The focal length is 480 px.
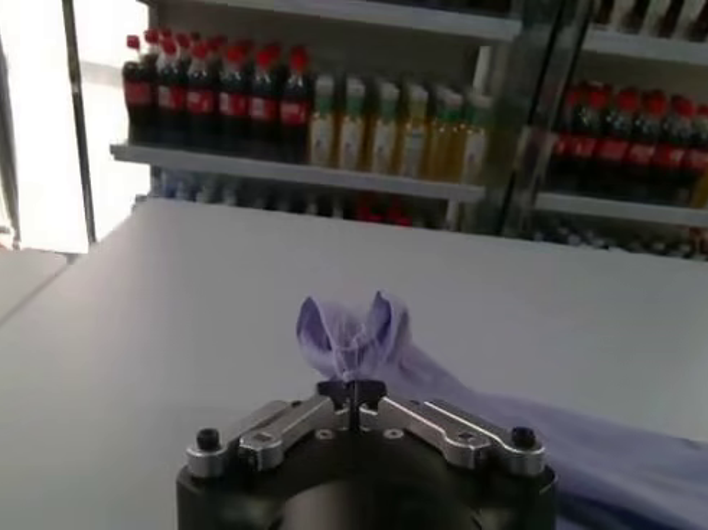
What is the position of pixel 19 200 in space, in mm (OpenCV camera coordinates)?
(-1267, -243, 1708)

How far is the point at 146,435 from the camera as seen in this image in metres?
0.267

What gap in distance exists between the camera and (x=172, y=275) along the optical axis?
435 mm

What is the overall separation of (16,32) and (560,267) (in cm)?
178.9

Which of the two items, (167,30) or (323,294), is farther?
(167,30)

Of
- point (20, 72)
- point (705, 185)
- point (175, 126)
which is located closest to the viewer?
point (175, 126)

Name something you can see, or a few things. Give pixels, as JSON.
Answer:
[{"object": "pinched fabric", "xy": [354, 334]}]

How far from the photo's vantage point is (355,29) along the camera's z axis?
4.190 ft

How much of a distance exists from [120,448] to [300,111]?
0.926m

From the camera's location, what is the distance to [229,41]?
47.49 inches

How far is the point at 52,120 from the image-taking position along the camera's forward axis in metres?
1.586

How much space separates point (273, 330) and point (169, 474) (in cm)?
15.2

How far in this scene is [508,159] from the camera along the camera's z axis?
3.433 ft

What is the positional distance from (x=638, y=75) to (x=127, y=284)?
1502mm

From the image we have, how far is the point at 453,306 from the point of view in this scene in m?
0.464

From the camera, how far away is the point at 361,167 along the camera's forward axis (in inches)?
44.62

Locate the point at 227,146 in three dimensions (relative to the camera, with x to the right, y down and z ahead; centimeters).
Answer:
(-29.7, -27.7, 109.5)

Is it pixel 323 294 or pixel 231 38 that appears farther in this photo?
pixel 231 38
